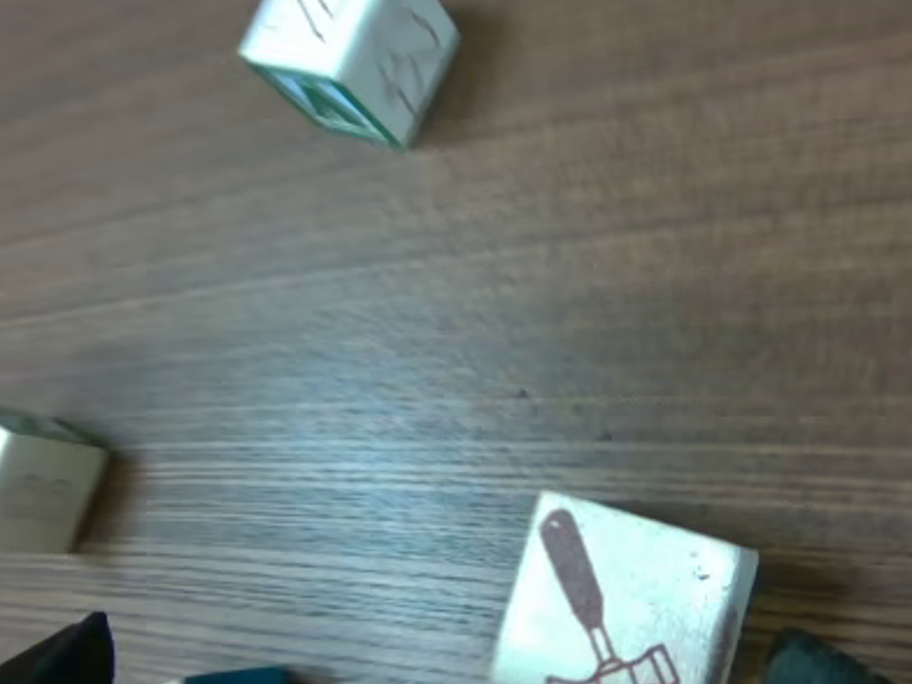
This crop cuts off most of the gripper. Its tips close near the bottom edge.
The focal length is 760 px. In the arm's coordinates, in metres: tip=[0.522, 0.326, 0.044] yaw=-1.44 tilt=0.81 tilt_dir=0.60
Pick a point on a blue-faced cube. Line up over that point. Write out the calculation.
Blue-faced cube: at (354, 38)
Spot straight below the gripper: (491, 653)
Error right in the picture: about -0.027 m
Error up in the picture: about 0.117 m
Picture right, in the arm's axes = (cos(yaw), sin(yaw)) = (cos(-1.44), sin(-1.44)) = (0.130, -0.991)
Picture up, in the arm's axes = (-sin(yaw), cos(yaw)) = (0.991, 0.130)
Move = error right * picture right + error up * picture up = -0.027 * (0.130, -0.991) + 0.117 * (0.991, 0.130) = (0.112, 0.042) m
New position = tip + move = (0.522, 0.326) + (0.112, 0.042) = (0.634, 0.368) m
Distance to move = sqrt(0.112^2 + 0.042^2) = 0.120 m
Lined up before the move (within 0.02 m)? 0.120 >= 0.02, so no
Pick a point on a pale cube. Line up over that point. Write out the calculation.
Pale cube: at (627, 606)
Spot straight below the gripper: (491, 653)
Error right in the picture: about 0.020 m
Error up in the picture: about 0.006 m
Picture right, in the arm's axes = (cos(yaw), sin(yaw)) = (cos(-1.44), sin(-1.44)) = (0.130, -0.991)
Picture up, in the arm's axes = (-sin(yaw), cos(yaw)) = (0.991, 0.130)
Move = error right * picture right + error up * picture up = 0.020 * (0.130, -0.991) + 0.006 * (0.991, 0.130) = (0.009, -0.019) m
New position = tip + move = (0.522, 0.326) + (0.009, -0.019) = (0.531, 0.307) m
Distance to move = sqrt(0.009^2 + (-0.019)^2) = 0.021 m
Lined up before the move (within 0.02 m)? 0.021 >= 0.02, so no
